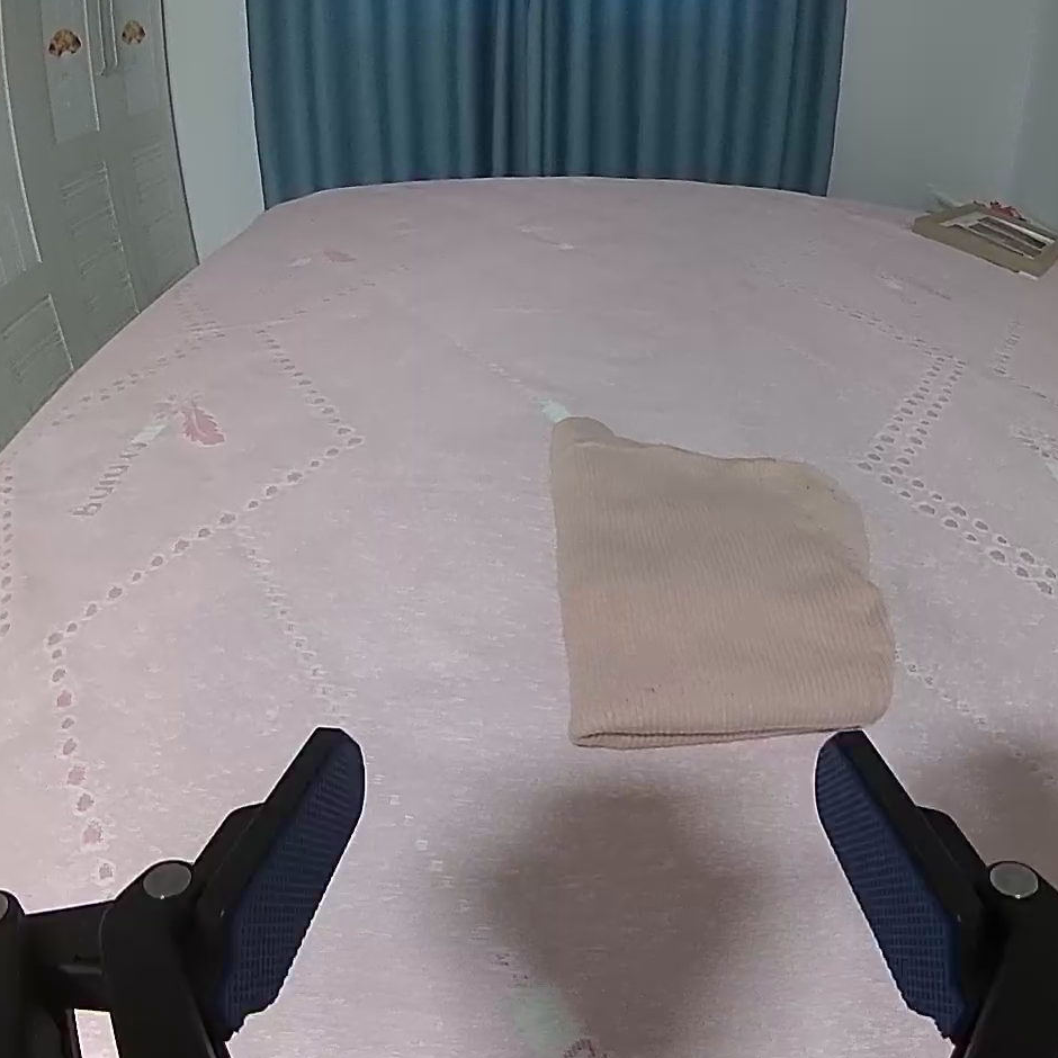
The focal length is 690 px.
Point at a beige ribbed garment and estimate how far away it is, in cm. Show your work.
Location: (709, 591)
Opposite edges: (557, 587), (869, 562)
Span in pixels = sqrt((869 - 557)^2 + (587 - 562)^2) = 313 px
Actual span ≈ 22.1 cm
Distance from the camera = focal length * actual span / span in pixels = 690 * 22.1 / 313 = 48.7 cm
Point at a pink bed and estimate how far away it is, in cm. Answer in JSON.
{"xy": [377, 473], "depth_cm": 58.6}
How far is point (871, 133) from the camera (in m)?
1.87
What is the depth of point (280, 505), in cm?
55.1
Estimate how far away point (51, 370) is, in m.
1.42
